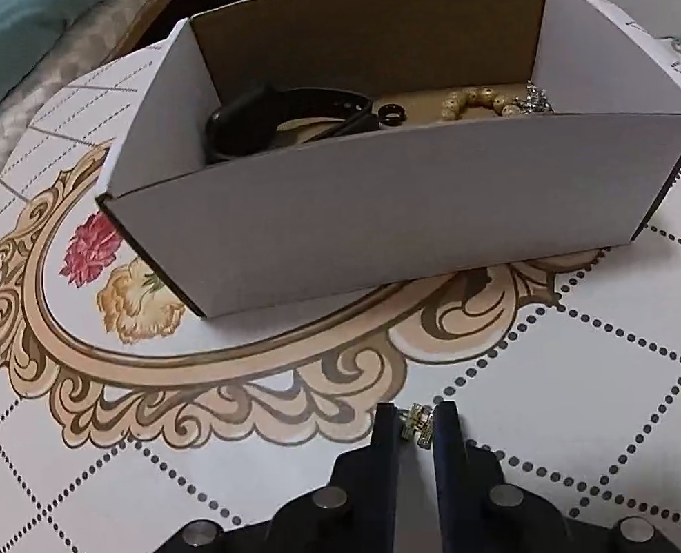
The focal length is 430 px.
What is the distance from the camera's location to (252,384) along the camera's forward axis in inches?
5.52

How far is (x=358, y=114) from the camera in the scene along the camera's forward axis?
17.4cm

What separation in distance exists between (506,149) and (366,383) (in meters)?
0.083

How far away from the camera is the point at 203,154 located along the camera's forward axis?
6.70 inches

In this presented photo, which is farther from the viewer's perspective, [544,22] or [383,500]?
[544,22]

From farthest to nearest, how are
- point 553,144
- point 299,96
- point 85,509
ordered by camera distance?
point 299,96 > point 85,509 > point 553,144

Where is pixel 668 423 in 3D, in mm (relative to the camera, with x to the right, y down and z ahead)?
(108, 49, 104)

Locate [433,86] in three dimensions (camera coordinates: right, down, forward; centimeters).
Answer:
(4.5, -10.1, 20.3)

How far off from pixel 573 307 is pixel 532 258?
0.024 m

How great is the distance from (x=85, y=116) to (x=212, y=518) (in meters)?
0.303

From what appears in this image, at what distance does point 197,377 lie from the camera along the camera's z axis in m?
0.145

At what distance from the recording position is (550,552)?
0.054 metres

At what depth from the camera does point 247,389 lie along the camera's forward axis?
0.458 feet

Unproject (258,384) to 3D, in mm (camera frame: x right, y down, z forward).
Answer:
(-29, 36, 140)

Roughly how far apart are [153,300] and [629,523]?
176 millimetres

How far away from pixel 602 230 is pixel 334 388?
0.111 metres

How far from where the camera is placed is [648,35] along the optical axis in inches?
9.08

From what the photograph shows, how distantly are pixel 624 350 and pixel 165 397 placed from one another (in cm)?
16.6

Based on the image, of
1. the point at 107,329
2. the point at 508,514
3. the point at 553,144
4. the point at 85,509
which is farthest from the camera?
the point at 107,329

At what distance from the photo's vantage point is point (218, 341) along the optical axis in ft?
0.496

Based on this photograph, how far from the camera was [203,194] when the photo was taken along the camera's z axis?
0.335ft

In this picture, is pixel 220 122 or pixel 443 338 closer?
pixel 443 338

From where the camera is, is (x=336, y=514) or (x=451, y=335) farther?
(x=451, y=335)
